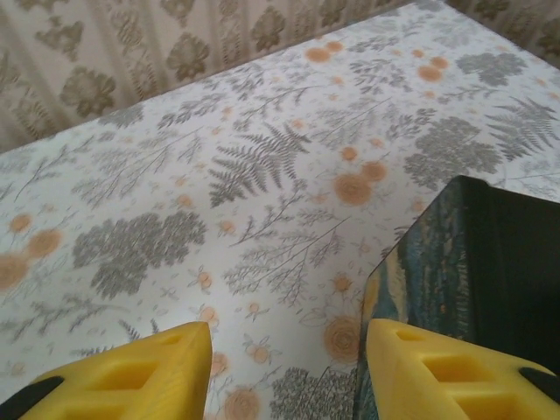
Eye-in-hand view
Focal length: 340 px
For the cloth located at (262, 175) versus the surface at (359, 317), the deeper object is the cloth located at (262, 175).
